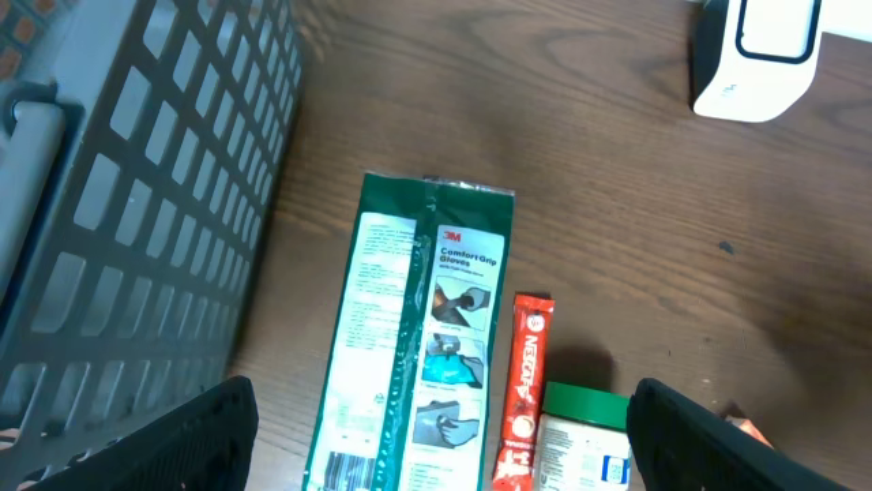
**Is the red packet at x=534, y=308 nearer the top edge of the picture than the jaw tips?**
Yes.

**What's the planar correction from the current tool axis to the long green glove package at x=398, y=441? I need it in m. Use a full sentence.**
The sideways and vertical offset from the gripper's axis to the long green glove package at x=398, y=441 is 0.031 meters to the left and 0.212 meters down.

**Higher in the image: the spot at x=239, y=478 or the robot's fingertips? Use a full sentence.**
In the image, the robot's fingertips appear higher than the spot at x=239, y=478.

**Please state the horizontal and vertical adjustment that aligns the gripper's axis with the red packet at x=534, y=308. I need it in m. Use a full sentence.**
The in-plane displacement from the gripper axis to the red packet at x=534, y=308 amounts to 0.083 meters to the right and 0.145 meters down.

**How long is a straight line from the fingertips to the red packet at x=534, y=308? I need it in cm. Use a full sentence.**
Measured at the fingertips, my distance to the red packet at x=534, y=308 is 29.9 centimeters.

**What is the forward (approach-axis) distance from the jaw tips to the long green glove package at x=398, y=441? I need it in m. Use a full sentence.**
The forward offset of the long green glove package at x=398, y=441 from the gripper's fingertips along the gripper's axis is 0.168 meters.

